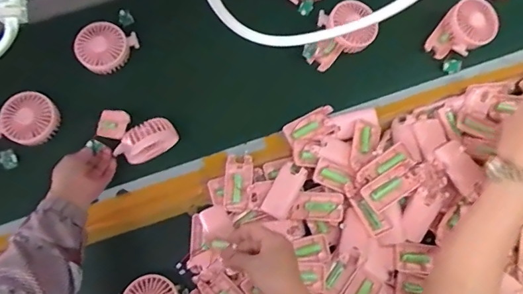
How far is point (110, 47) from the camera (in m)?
0.751
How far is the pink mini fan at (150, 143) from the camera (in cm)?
70.3
